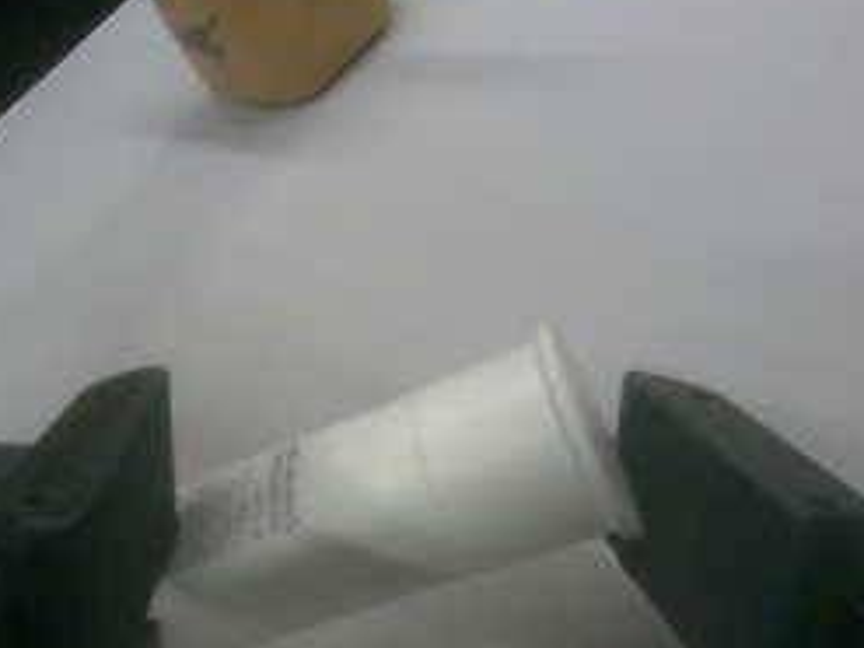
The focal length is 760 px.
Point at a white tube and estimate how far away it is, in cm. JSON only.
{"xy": [466, 481], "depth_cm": 8.9}
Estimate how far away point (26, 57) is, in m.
0.473
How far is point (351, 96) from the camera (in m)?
0.256
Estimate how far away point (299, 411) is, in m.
0.176
